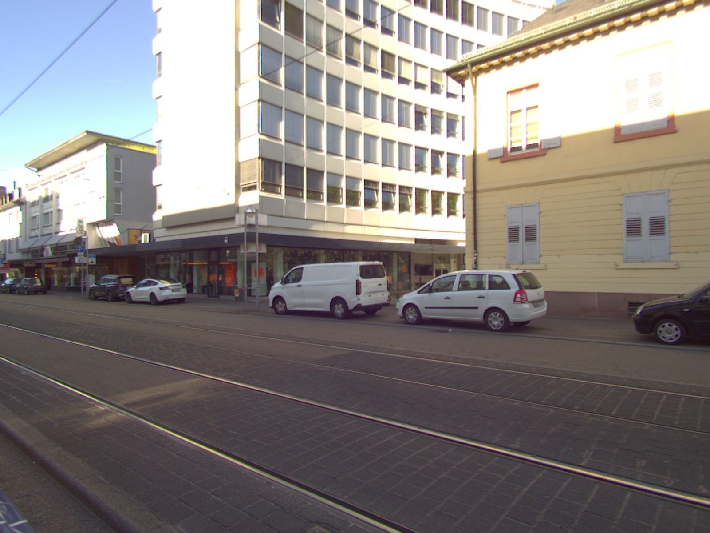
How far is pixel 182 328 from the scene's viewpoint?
12.2m

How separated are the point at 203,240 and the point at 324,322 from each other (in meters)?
12.6

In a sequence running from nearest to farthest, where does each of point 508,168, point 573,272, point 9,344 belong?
point 9,344 < point 573,272 < point 508,168

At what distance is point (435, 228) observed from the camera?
1415 inches

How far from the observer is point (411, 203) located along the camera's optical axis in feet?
114

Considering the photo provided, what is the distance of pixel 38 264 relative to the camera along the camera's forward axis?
4391cm

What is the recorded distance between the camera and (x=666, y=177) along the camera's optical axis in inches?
519

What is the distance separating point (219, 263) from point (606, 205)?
85.0 ft

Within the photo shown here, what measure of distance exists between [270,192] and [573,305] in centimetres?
2187

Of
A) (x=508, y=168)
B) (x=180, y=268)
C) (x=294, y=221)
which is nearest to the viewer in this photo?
(x=508, y=168)

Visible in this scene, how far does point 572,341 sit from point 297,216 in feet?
62.9

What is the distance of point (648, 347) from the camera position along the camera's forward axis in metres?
9.81

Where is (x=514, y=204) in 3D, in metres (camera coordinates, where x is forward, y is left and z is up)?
(15.82, -5.58, 2.13)

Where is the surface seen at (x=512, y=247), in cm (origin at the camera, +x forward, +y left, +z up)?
(1585, -550, 66)

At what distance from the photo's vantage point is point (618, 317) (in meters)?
13.8

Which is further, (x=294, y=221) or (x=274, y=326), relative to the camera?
(x=294, y=221)

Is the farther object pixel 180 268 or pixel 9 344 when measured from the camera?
pixel 180 268

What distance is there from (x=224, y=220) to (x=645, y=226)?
21229 mm

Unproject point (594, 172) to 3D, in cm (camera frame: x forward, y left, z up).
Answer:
(1423, -748, 285)

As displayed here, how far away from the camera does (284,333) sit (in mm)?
12025

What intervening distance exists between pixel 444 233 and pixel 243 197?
689 inches

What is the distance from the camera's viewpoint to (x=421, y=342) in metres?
10.5

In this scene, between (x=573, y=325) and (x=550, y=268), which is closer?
(x=573, y=325)
